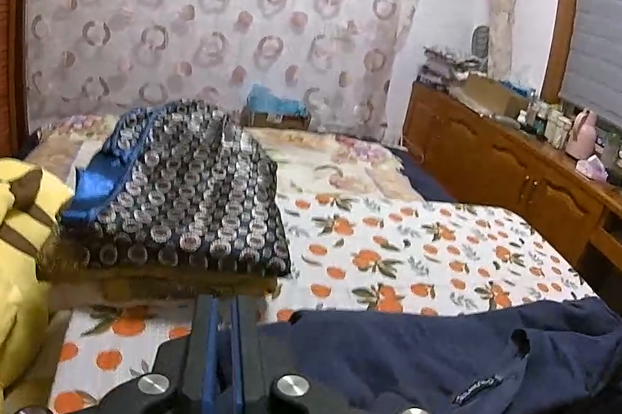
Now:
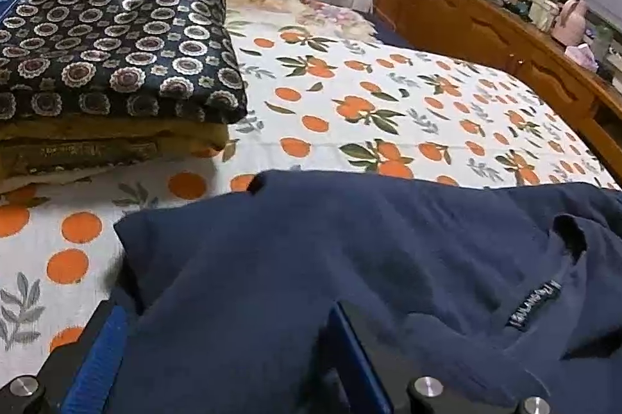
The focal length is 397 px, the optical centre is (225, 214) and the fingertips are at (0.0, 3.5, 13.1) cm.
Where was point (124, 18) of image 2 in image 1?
[211, 197]
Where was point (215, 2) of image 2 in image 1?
[270, 183]
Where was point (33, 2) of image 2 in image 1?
[142, 171]
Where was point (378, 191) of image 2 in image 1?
[372, 323]
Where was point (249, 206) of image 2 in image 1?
[290, 332]
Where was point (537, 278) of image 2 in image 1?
[485, 374]
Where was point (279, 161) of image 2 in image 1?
[308, 301]
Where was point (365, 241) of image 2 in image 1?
[358, 351]
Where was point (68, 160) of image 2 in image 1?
[175, 293]
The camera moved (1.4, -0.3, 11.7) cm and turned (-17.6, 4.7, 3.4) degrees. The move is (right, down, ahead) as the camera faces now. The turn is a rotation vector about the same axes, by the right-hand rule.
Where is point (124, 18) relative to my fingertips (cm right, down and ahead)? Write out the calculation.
Match in image 1: (211, 197)
Lens distortion: too large to triangulate
Depth ≈ 20.6 cm
Right of the camera ≈ -5.9 cm
Down from the camera ≈ -11.4 cm
From the fingertips = (right, down, depth) − fingertips = (-5.9, -11.4, 20.6) − (0.0, 3.5, 13.1) = (-5.9, -14.9, 7.5) cm
Is that point where the fingertips would close? no
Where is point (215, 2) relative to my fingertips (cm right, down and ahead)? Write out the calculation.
Match in image 1: (270, 183)
Lens distortion: too large to triangulate
Depth ≈ 24.2 cm
Right of the camera ≈ -0.7 cm
Down from the camera ≈ -14.4 cm
From the fingertips = (right, down, depth) − fingertips = (-0.7, -14.4, 24.2) − (0.0, 3.5, 13.1) = (-0.7, -17.9, 11.1) cm
Is that point where the fingertips would close? no
